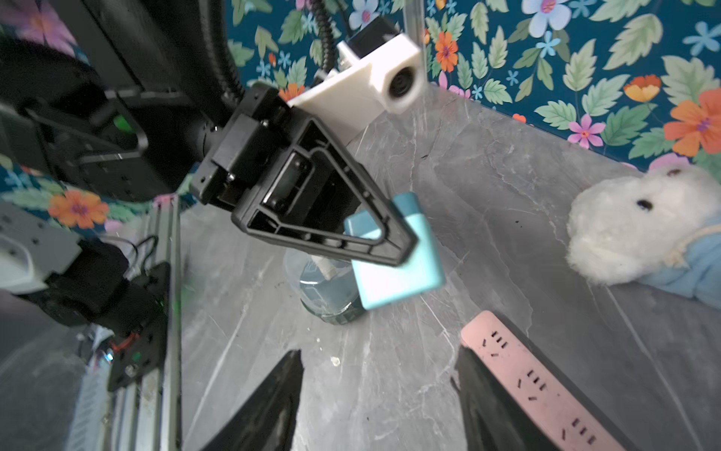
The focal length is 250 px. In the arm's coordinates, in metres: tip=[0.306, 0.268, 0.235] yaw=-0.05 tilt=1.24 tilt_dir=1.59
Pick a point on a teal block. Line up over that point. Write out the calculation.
Teal block: at (393, 281)
Going straight down, the gripper lands at: (415, 439)
Gap right in the picture ≈ 0.010 m, after correcting for the viewing angle (in raw pixels, the point is left of the landing spot)
Gap up in the picture ≈ 0.030 m
Picture right, in the arm's axes = (cos(yaw), sin(yaw)) = (cos(-0.05), sin(-0.05)) = (0.999, -0.050)
Picture up, in the arm's axes = (-sin(yaw), cos(yaw)) = (0.050, 0.999)
Move = gap right * picture right + gap up * picture up = 0.010 * (0.999, -0.050) + 0.030 * (0.050, 0.999) = (0.011, 0.029) m
Goal = tip + move = (0.306, 0.268) + (0.011, 0.029) = (0.317, 0.297) m
Distance to move = sqrt(0.011^2 + 0.029^2) = 0.031 m
Lined up to begin with (within 0.02 m)? 0.031 >= 0.02, so no
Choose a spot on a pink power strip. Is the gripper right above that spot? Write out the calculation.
Pink power strip: at (538, 386)
Going straight down, the gripper lands at: (415, 439)
Gap right in the picture ≈ 0.120 m
Gap up in the picture ≈ 0.032 m
Picture right, in the arm's axes = (cos(yaw), sin(yaw)) = (cos(-0.05), sin(-0.05)) = (0.999, -0.050)
Picture up, in the arm's axes = (-sin(yaw), cos(yaw)) = (0.050, 0.999)
Move = gap right * picture right + gap up * picture up = 0.120 * (0.999, -0.050) + 0.032 * (0.050, 0.999) = (0.121, 0.026) m
Goal = tip + move = (0.306, 0.268) + (0.121, 0.026) = (0.427, 0.294) m
Distance to move = sqrt(0.121^2 + 0.026^2) = 0.124 m
Lined up (within 0.02 m)? 0.124 >= 0.02, so no
